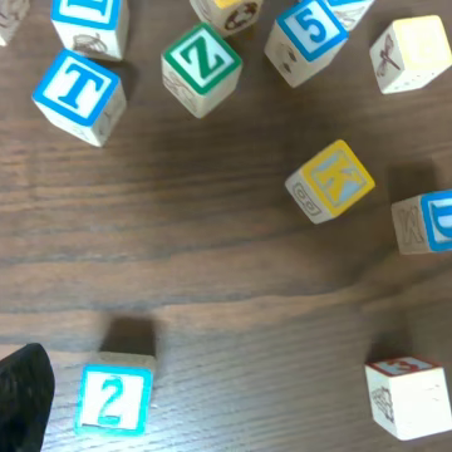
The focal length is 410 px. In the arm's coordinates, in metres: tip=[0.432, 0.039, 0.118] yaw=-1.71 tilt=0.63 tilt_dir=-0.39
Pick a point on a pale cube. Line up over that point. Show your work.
Pale cube: at (411, 52)
Going straight down, the gripper lands at: (207, 331)
Error right in the picture: about 0.105 m
Error up in the picture: about 0.149 m
Picture right, in the arm's axes = (cos(yaw), sin(yaw)) = (cos(-1.71), sin(-1.71)) = (-0.139, -0.990)
Picture up, in the arm's axes = (-sin(yaw), cos(yaw)) = (0.990, -0.139)
Move = error right * picture right + error up * picture up = 0.105 * (-0.139, -0.990) + 0.149 * (0.990, -0.139) = (0.133, -0.125) m
Goal = tip + move = (0.432, 0.039) + (0.133, -0.125) = (0.565, -0.086) m
Distance to move = sqrt(0.133^2 + (-0.125)^2) = 0.183 m
Lined up before moving (within 0.02 m)? 0.183 >= 0.02, so no
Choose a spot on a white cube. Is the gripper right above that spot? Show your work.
White cube: at (79, 94)
Going straight down, the gripper lands at: (207, 331)
Error right in the picture: about -0.064 m
Error up in the picture: about 0.109 m
Picture right, in the arm's axes = (cos(yaw), sin(yaw)) = (cos(-1.71), sin(-1.71)) = (-0.139, -0.990)
Picture up, in the arm's axes = (-sin(yaw), cos(yaw)) = (0.990, -0.139)
Move = error right * picture right + error up * picture up = -0.064 * (-0.139, -0.990) + 0.109 * (0.990, -0.139) = (0.117, 0.048) m
Goal = tip + move = (0.432, 0.039) + (0.117, 0.048) = (0.549, 0.087) m
Distance to move = sqrt(0.117^2 + 0.048^2) = 0.126 m
Lined up (within 0.02 m)? 0.126 >= 0.02, so no
